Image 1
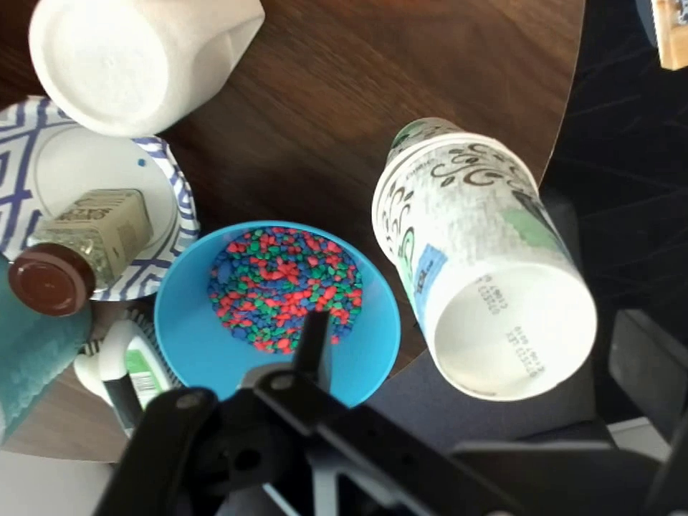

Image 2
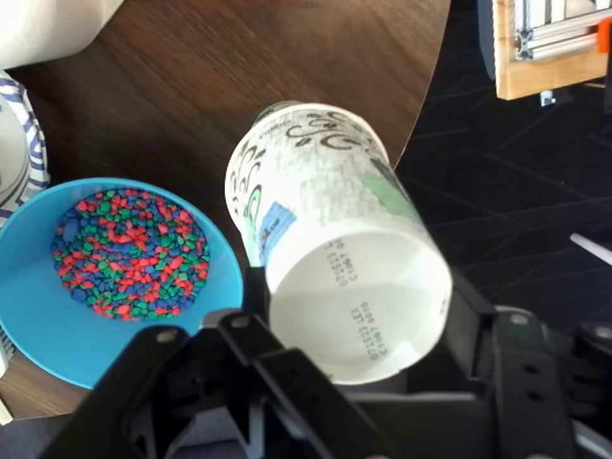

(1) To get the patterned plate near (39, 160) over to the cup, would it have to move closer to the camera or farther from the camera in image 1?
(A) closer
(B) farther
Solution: (A) closer
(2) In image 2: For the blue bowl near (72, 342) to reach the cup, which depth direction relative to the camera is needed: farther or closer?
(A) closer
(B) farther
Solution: (A) closer
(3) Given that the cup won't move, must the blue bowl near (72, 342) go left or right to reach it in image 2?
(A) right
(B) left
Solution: (A) right
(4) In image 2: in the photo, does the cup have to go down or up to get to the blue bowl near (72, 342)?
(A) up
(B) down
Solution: (B) down
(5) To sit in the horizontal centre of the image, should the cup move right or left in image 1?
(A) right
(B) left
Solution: (B) left
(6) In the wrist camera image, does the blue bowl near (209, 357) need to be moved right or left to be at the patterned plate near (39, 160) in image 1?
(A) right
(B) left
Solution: (B) left
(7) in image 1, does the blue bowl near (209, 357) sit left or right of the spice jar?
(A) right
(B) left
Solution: (A) right
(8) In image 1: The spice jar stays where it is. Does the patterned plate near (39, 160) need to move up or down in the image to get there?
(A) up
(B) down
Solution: (B) down
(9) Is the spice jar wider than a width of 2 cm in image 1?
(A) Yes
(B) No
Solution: (A) Yes
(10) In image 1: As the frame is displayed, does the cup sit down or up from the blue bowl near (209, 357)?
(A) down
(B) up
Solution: (B) up
